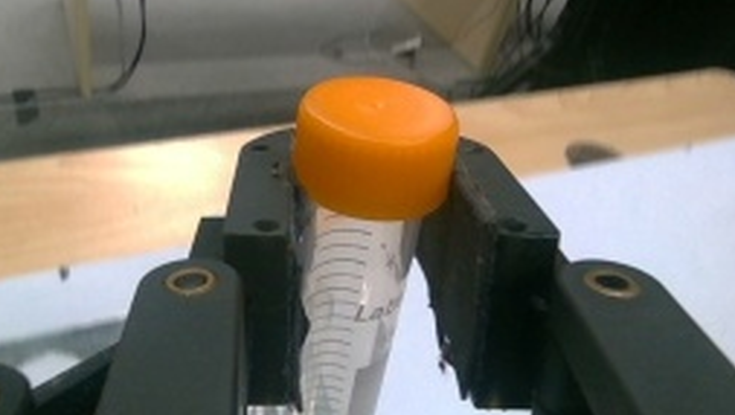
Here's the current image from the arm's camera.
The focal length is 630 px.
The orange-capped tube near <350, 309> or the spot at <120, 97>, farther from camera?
the spot at <120, 97>

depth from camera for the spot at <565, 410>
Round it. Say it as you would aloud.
three inches

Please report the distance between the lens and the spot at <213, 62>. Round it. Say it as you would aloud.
sixty-seven inches

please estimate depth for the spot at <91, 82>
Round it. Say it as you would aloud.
fifty-eight inches

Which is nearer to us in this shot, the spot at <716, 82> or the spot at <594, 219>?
the spot at <594, 219>

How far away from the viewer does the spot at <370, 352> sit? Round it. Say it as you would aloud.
four inches

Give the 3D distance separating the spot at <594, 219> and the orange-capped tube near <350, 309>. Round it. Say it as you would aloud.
twelve inches

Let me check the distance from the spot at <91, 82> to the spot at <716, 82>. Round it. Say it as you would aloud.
fifty-three inches

